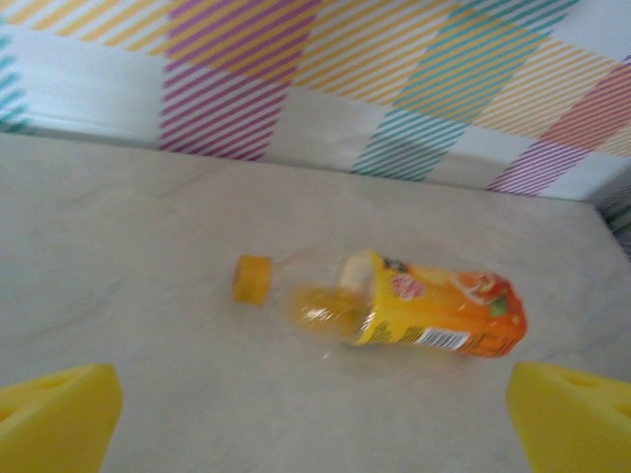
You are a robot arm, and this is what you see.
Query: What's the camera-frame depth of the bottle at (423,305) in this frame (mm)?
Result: 245 millimeters
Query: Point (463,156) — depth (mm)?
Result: 389 millimeters
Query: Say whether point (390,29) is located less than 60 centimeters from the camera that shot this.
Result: yes
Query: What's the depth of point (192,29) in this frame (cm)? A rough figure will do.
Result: 24 centimeters
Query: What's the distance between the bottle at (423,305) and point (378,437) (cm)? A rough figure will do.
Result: 9 centimeters
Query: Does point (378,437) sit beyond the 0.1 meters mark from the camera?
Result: yes
